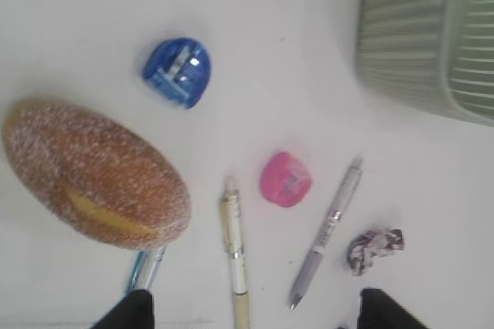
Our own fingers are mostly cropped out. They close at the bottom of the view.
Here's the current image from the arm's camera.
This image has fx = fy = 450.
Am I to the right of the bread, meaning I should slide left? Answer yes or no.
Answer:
Yes
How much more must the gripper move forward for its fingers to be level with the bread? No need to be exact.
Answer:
4 in
